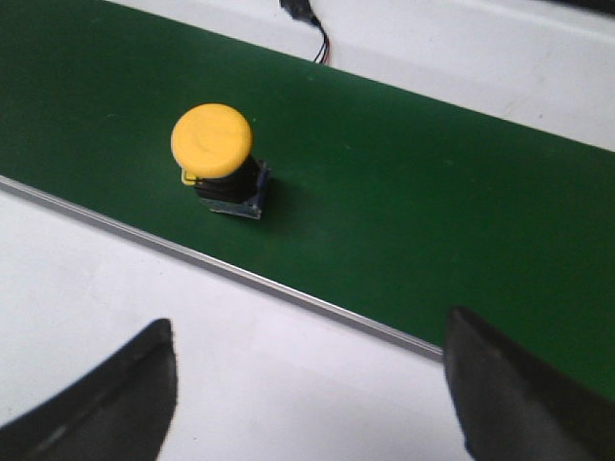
The spot at pixel column 403, row 372 to the spot at pixel column 503, row 261, how far?
A) 7.6 inches
B) 4.1 inches
Answer:
B
camera to the spot at pixel column 503, row 261 longer than camera to the spot at pixel column 403, row 372?
A) No
B) Yes
Answer:
A
Any idea how far the spot at pixel column 465, row 376 is from the spot at pixel column 118, row 34?
A) 24.0 inches
B) 3.8 inches
C) 7.1 inches
D) 13.0 inches
Answer:
D
Tell me how far into the scene the spot at pixel column 354, row 152 sits, measured from the camera.
A) 17.8 inches
B) 7.7 inches
C) 11.7 inches
Answer:
C
Give me the range from the camera to the spot at pixel column 118, row 34.
A) 35.8 inches
B) 21.8 inches
C) 59.1 inches
D) 13.2 inches
Answer:
D
Would the spot at pixel column 105, row 73 be more than 5.3 inches from the camera in this shot?
A) Yes
B) No
Answer:
A
Looking at this photo, is the spot at pixel column 465, row 376 or the spot at pixel column 490, row 210 farther from where the picture was taken?
A) the spot at pixel column 465, row 376
B) the spot at pixel column 490, row 210
Answer:
B
